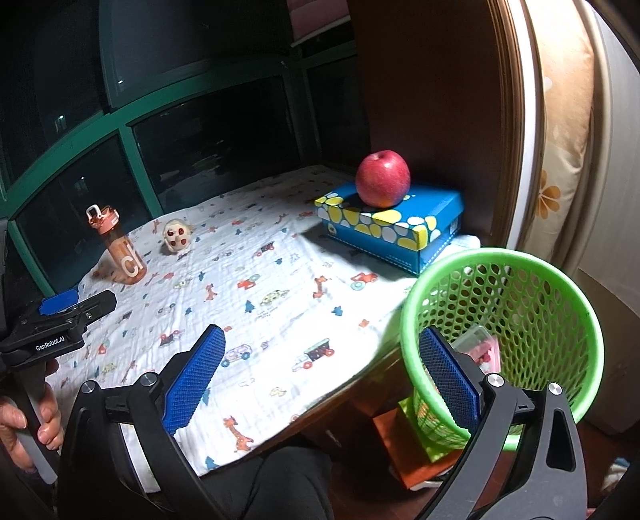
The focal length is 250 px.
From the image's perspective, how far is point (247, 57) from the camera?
0.596 m

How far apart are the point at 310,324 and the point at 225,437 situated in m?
0.187

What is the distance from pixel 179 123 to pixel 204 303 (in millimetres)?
613

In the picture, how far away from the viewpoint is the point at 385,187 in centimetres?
33.1

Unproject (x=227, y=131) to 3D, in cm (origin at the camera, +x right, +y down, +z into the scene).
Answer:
(-32.6, -43.7, 72.0)

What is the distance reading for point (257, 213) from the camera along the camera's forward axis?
26.57 inches

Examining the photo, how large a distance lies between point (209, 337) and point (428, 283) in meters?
0.250

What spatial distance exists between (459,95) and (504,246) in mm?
284

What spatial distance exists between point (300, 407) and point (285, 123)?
2.952ft

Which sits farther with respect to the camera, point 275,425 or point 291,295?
point 291,295

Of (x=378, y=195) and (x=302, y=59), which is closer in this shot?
(x=378, y=195)

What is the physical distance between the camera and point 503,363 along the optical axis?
1.085 feet

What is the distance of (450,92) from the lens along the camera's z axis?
0.921 feet

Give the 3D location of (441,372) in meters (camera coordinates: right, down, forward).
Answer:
(0.049, 0.047, 0.086)

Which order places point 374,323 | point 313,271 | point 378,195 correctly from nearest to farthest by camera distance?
point 374,323 < point 378,195 < point 313,271

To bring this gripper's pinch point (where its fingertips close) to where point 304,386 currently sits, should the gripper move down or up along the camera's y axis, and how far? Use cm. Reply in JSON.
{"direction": "down", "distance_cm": 10.6}

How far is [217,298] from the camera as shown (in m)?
0.412

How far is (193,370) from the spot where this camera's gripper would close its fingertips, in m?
0.072

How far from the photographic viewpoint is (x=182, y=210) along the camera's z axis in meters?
0.733

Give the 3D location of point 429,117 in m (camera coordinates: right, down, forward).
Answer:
(0.183, -0.241, 0.342)

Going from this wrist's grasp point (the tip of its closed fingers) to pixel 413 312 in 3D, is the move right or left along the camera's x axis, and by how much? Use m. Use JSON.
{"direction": "right", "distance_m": 0.094}

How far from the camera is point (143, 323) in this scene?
388 mm

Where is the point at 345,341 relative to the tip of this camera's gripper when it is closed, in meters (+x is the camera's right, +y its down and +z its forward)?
(0.028, 0.064, 0.160)

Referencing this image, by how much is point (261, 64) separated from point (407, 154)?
0.632 meters

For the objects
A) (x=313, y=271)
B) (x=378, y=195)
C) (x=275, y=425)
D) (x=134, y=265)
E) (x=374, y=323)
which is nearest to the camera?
(x=275, y=425)

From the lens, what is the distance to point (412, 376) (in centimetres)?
18.7

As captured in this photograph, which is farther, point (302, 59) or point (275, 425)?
point (302, 59)
